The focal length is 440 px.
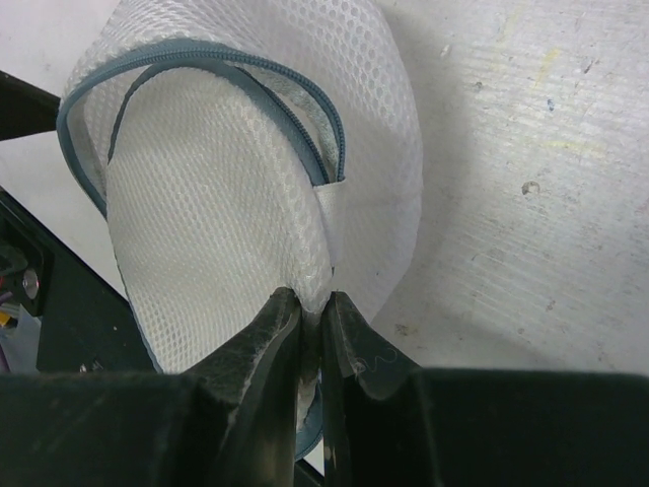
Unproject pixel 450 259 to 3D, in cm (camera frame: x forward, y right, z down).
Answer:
(18.9, 5.4, 0.7)

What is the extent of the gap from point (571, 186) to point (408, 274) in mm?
75

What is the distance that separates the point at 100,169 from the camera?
21.1 cm

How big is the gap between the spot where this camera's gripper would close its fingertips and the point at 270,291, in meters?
0.021

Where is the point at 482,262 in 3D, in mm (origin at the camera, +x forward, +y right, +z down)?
(181, 65, 8)

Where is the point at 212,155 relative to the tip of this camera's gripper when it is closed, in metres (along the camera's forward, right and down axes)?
(0.013, -0.037, -0.051)

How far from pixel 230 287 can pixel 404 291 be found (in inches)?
3.07

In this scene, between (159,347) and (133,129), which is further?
(159,347)

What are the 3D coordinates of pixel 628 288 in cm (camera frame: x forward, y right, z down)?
(15.3, 10.6, 1.6)

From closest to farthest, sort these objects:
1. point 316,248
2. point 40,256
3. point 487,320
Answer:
point 316,248 < point 487,320 < point 40,256

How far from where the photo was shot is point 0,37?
443 millimetres

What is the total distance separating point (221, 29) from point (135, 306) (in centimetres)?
15.0

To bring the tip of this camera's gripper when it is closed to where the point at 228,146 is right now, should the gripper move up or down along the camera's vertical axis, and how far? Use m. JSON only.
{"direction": "up", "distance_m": 0.052}

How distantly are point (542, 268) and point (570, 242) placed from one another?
1.4cm

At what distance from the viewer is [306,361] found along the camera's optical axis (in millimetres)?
127

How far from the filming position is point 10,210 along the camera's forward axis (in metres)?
0.436

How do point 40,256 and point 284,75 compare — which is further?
point 40,256

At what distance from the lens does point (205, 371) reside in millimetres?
77

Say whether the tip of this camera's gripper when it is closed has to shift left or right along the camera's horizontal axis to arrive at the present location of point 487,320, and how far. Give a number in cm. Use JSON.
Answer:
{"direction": "right", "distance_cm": 7.2}

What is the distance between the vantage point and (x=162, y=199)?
0.194 meters

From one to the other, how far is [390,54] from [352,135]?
0.103 feet

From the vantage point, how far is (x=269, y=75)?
5.37 inches

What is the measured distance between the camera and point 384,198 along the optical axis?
0.161 metres

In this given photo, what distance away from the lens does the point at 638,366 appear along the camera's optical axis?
6.03 inches

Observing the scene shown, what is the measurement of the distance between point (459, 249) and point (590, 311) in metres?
0.053

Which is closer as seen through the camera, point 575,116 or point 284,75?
point 284,75

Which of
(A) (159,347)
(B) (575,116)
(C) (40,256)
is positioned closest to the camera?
(B) (575,116)
